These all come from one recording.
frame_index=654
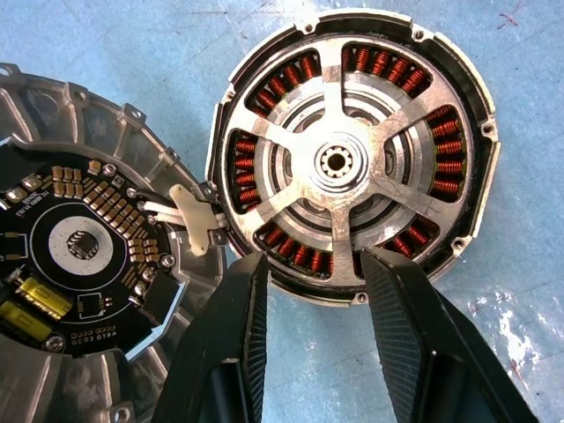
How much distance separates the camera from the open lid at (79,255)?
approximately 8.9 centimeters
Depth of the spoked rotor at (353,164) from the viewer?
approximately 11.1 centimeters
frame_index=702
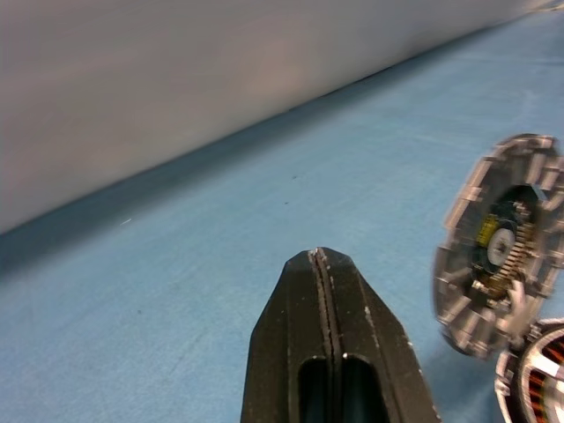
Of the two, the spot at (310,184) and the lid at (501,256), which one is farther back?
the spot at (310,184)
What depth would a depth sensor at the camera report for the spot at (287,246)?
approximately 30.3 centimeters
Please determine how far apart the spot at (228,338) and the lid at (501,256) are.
approximately 17.3 centimeters
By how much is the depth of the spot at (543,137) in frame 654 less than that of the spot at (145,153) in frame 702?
34.0 centimeters
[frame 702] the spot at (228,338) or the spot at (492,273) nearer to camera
the spot at (492,273)
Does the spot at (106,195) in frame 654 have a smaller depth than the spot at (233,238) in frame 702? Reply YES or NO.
YES
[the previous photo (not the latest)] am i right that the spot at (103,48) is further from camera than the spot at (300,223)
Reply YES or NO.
YES
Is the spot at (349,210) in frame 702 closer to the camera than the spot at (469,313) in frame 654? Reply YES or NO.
NO
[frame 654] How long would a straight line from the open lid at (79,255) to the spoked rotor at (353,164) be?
approximately 8.3 centimeters
